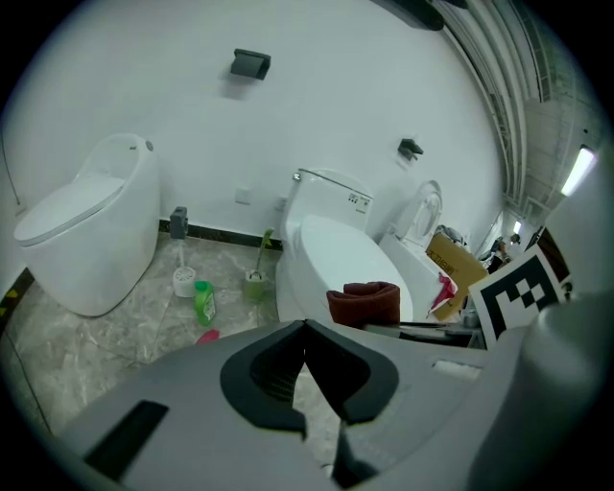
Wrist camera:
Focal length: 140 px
From where this photo was taken, how far away is the green bottle (cm)? Answer in a sentence. Not visible? Then just say n/a. The camera's distance to the green bottle comes out to 40.1cm.
does the toilet @ x=331, y=253 exceed 30cm in distance from the camera
Not visible? Then just say n/a. yes
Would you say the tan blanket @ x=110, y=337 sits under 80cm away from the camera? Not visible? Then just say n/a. n/a
